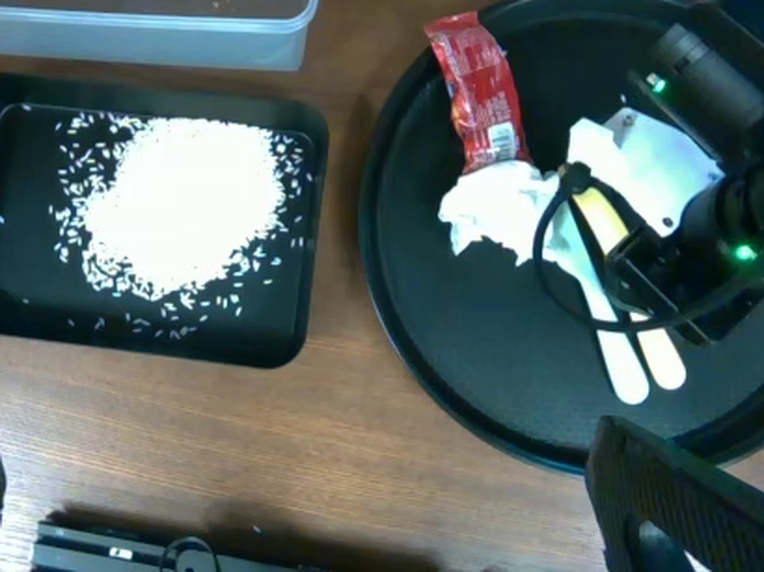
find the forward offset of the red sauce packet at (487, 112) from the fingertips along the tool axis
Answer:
About 14.1 inches, forward only.
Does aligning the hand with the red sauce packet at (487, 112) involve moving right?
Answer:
Yes.
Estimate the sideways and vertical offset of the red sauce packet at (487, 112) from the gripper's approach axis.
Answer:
Shift 5.3 inches to the right and 1.5 inches down.
